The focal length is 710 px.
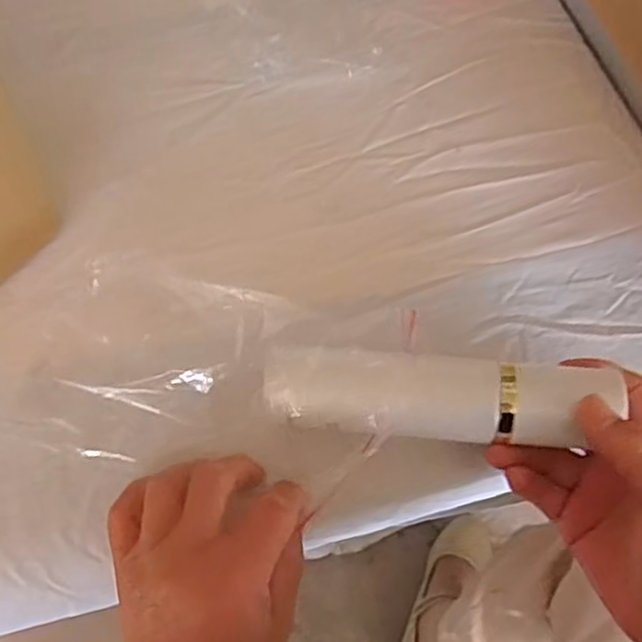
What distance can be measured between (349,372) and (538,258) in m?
0.161

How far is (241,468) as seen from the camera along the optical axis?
333 mm

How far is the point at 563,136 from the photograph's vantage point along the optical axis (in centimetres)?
47.5

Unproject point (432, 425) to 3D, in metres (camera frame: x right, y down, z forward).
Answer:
(0.053, 0.050, 0.343)

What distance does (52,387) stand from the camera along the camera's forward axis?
36.3 cm

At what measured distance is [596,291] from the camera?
0.434 metres

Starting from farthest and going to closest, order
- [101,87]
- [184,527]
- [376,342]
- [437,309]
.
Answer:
1. [101,87]
2. [437,309]
3. [376,342]
4. [184,527]

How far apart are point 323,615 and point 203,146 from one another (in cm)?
68.0

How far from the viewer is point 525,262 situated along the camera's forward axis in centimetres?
43.3

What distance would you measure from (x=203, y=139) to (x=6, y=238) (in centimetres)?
13.9

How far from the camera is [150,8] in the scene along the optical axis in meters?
0.494

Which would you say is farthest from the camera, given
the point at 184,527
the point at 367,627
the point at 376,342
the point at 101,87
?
the point at 367,627

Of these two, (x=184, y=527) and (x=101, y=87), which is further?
(x=101, y=87)

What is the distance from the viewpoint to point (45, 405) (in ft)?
1.184

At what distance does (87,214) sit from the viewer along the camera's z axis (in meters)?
0.416

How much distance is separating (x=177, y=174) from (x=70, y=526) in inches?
8.56

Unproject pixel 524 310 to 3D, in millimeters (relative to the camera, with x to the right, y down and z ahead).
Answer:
(118, -5, 421)

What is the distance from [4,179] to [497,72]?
1.089 feet

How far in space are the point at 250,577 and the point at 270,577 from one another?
0.43 inches

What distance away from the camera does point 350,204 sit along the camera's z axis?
1.439 ft

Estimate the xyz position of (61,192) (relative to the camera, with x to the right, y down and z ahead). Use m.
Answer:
(-0.154, -0.076, 0.419)

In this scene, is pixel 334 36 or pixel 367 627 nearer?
pixel 334 36

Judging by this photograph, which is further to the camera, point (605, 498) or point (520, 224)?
point (520, 224)
